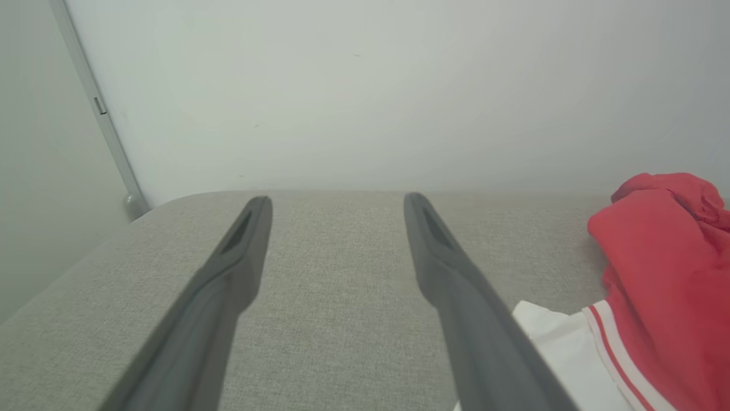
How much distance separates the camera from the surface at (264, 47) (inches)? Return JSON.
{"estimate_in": 22.3}

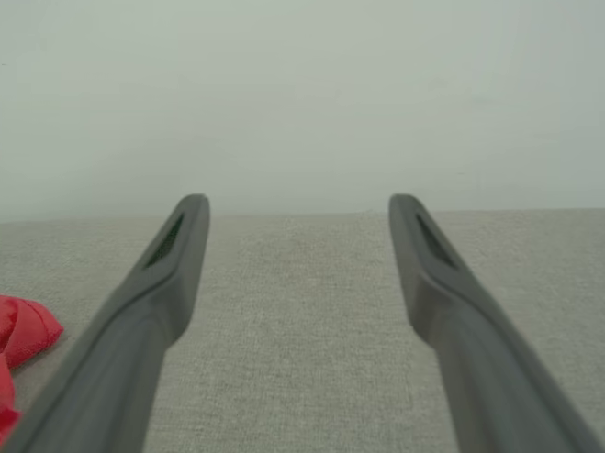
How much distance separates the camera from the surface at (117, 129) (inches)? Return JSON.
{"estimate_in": 25.1}

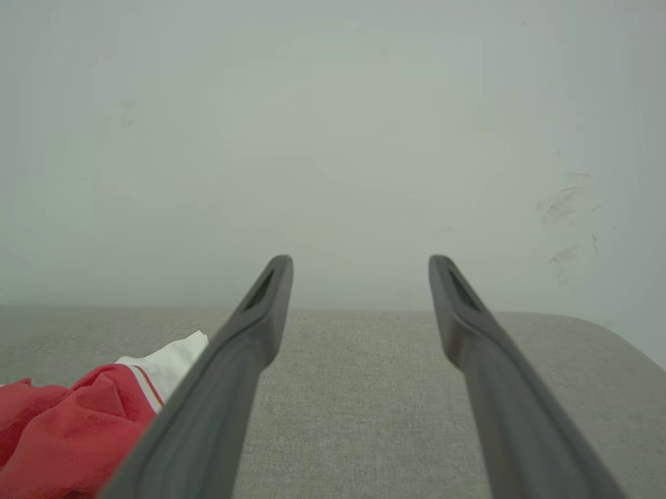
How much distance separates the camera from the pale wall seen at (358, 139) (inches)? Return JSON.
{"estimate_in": 21.9}

